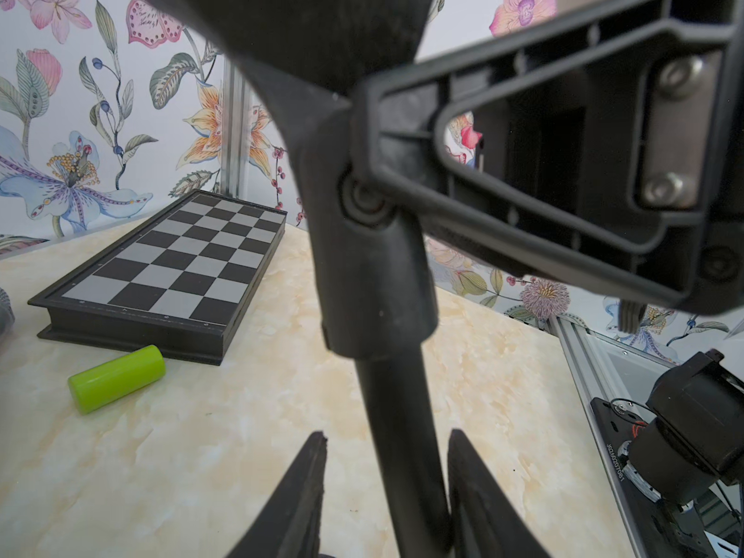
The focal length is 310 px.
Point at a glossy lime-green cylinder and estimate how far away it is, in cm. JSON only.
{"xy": [111, 380], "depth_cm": 24.9}
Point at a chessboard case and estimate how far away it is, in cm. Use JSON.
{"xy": [186, 266], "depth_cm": 36.9}
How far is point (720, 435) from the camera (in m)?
0.27
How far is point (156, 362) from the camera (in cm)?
27.3
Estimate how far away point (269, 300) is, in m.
0.42
